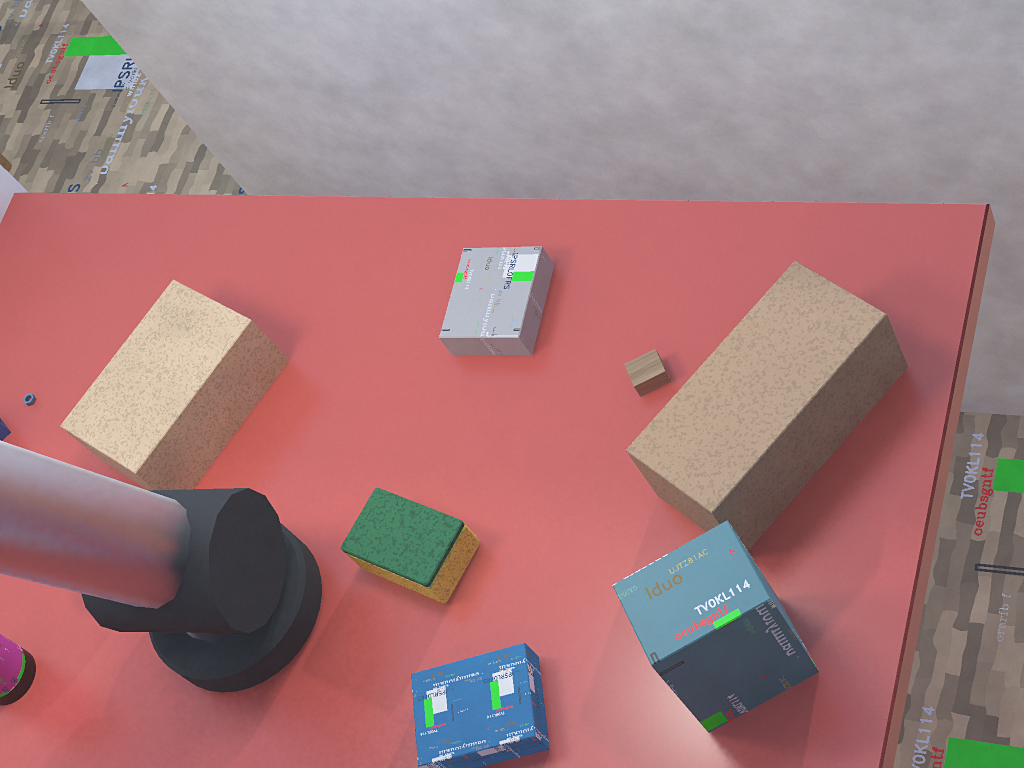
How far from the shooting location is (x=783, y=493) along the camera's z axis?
127.0cm

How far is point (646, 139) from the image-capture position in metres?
1.82

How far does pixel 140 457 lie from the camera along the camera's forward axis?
4.750ft

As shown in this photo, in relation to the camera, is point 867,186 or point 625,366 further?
point 867,186

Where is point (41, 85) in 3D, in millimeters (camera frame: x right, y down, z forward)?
(-812, -515, 3124)

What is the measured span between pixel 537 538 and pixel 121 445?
0.36 m

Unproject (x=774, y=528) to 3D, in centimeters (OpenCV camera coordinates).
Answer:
(18.5, 10.2, 127.8)

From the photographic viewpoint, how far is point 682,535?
1304 mm

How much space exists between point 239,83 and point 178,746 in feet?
2.68

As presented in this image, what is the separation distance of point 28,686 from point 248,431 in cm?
27.1

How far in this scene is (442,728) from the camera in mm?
1267

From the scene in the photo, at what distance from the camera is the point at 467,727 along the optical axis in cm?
126.0

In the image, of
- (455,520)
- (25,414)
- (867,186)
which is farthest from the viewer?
(867,186)

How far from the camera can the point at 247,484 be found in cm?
148.0

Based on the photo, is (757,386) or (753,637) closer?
(753,637)

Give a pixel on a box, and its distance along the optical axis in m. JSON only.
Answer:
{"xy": [714, 628], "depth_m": 1.118}

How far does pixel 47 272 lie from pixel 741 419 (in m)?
0.76

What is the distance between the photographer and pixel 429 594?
4.415ft
